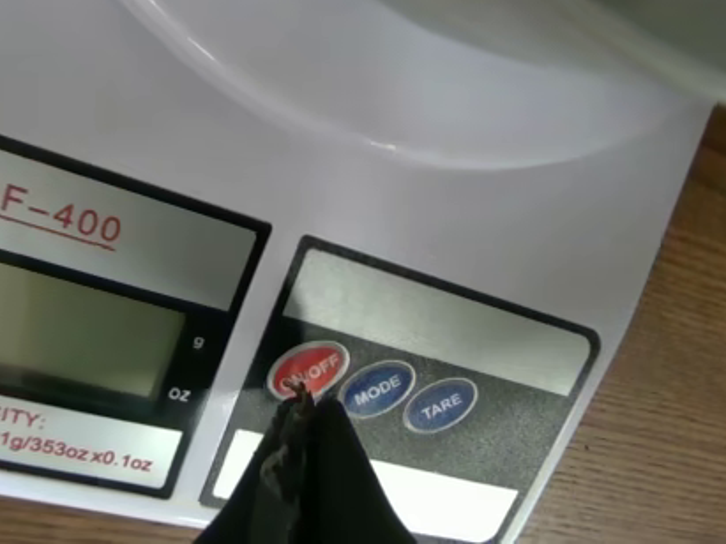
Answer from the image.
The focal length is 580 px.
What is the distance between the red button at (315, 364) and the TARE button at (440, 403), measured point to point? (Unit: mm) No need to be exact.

28 millimeters

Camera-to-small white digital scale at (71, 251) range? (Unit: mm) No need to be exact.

92 millimeters

